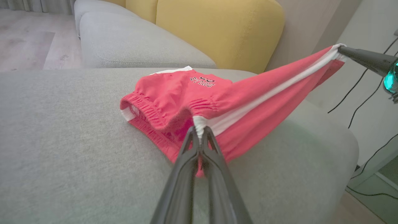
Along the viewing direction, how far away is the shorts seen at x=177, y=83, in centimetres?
26.5 cm
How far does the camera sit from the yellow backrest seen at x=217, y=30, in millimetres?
799 mm
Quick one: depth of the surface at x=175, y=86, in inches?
10.0 in
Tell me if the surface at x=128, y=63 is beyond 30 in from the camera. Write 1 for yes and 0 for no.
0
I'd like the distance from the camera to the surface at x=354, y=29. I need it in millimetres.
771 mm
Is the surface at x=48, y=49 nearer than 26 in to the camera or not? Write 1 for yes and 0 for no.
0
